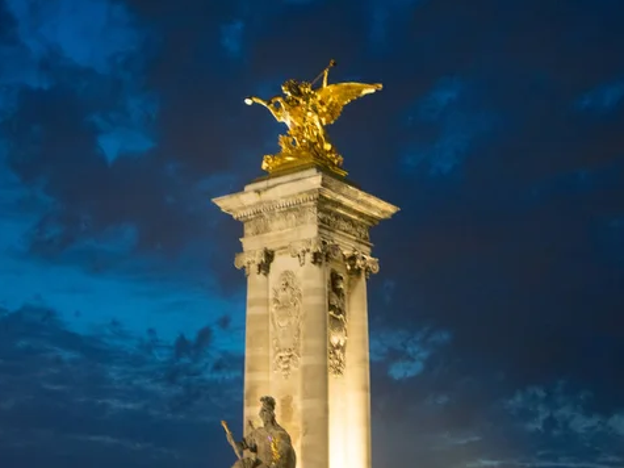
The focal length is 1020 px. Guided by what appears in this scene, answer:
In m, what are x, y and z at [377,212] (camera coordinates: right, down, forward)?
(1.47, -0.49, 22.92)

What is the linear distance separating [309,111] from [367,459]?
24.9 feet

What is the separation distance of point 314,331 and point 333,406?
67.1 inches

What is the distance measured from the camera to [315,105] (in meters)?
22.6

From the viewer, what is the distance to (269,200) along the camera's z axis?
21.7 m

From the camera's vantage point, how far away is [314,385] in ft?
66.5

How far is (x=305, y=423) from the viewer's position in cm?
2007

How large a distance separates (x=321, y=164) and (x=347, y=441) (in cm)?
581

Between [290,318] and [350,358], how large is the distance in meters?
1.68

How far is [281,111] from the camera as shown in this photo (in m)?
22.7

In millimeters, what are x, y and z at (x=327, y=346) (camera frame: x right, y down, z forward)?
(320, 2279, 20712)

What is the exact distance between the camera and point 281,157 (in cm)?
2227

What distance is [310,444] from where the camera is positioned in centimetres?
1995

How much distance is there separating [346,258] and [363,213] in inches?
43.2

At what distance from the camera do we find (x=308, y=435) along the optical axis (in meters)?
20.0

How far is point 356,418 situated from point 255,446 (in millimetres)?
2878

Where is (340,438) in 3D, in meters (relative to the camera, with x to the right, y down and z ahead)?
(0.60, 4.23, 21.14)

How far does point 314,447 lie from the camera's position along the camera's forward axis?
65.3 feet
